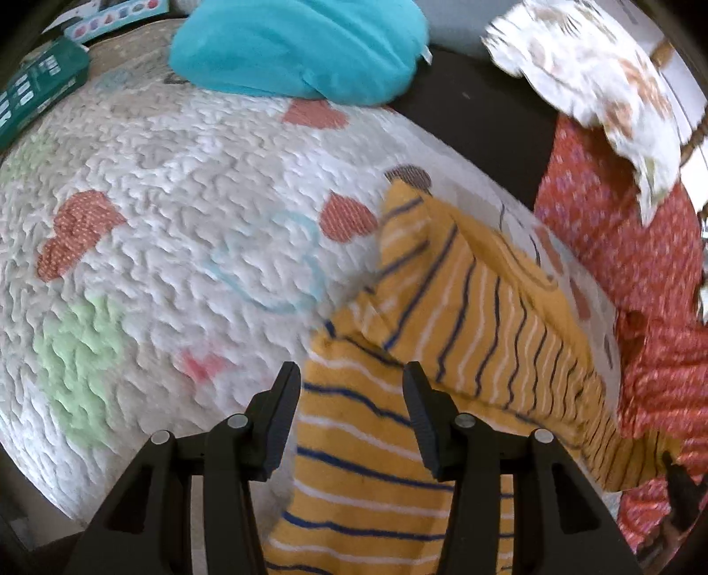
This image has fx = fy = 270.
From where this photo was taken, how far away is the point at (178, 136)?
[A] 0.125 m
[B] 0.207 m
[B]
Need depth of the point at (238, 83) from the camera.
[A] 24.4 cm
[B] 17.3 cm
[A]
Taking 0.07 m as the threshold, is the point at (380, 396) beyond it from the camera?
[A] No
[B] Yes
[B]
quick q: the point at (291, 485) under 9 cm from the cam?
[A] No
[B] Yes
[A]
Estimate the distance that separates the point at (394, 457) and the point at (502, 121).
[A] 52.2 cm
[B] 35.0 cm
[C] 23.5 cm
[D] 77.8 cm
[A]
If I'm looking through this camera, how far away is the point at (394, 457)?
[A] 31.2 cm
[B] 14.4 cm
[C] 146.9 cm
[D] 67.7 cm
[B]
